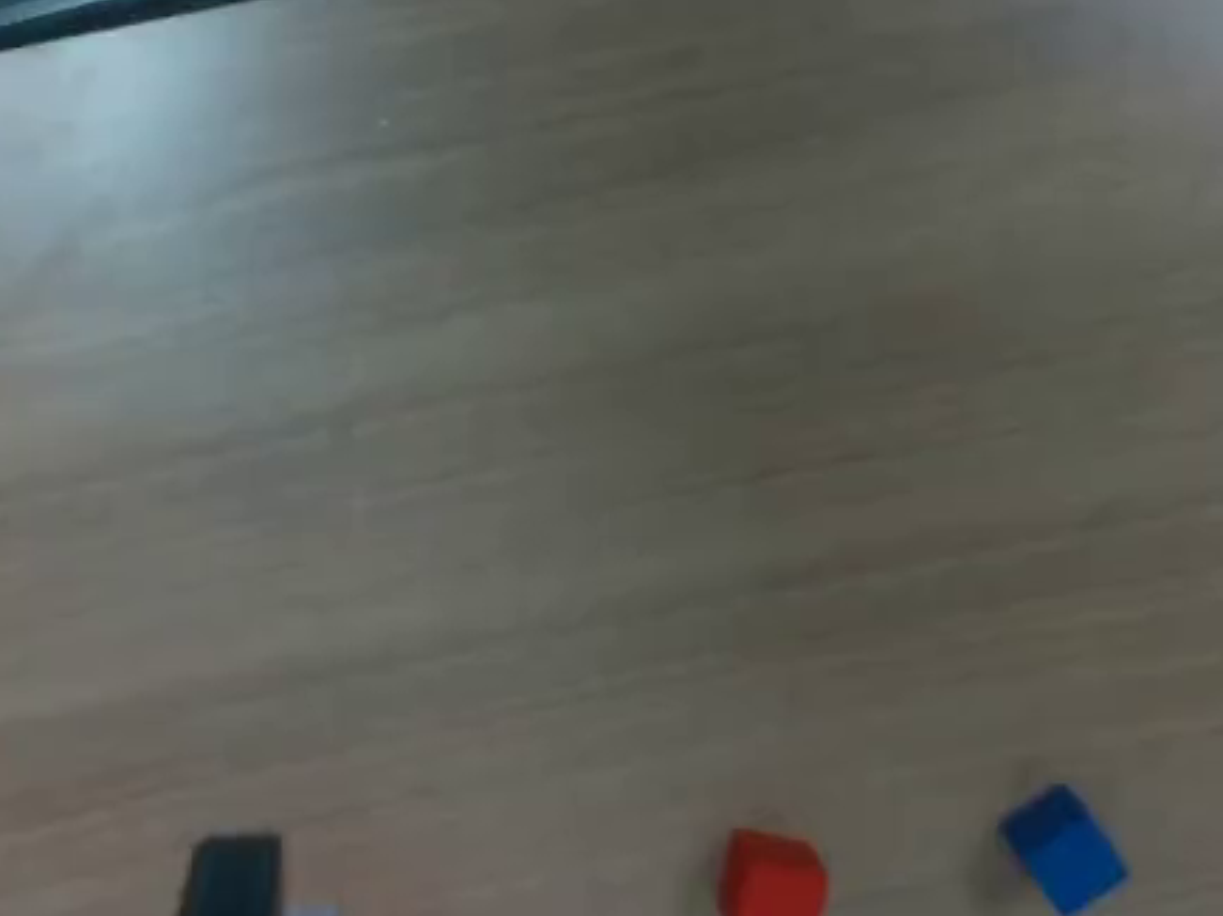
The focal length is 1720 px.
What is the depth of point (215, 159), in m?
0.542
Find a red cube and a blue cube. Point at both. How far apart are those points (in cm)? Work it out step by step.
Red cube: pixel (770, 892), depth ≈ 54.3 cm
Blue cube: pixel (1052, 832), depth ≈ 55.1 cm
Gap across the image ≈ 9.2 cm
Depth gap = 55.1 − 54.3 = 0.8 cm
Straight-line distance = √(gap across the image² + depth gap²) = √(9.2² + 0.8²) = 9.2 cm
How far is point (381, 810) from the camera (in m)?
0.565
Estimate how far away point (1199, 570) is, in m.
0.564
